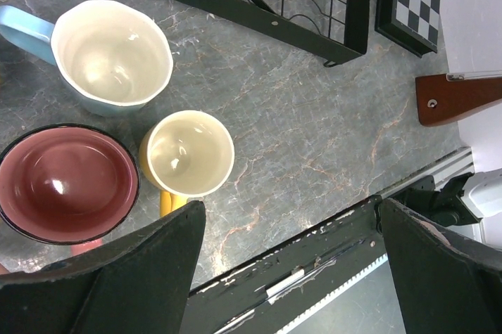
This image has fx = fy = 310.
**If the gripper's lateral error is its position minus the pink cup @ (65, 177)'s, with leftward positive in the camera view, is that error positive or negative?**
Negative.

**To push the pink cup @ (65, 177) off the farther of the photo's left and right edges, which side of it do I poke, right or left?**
Left.

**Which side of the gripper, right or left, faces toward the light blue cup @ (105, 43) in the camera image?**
Left.

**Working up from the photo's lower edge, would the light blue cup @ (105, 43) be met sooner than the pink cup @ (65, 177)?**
No.

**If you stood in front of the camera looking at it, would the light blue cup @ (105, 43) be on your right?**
Yes.

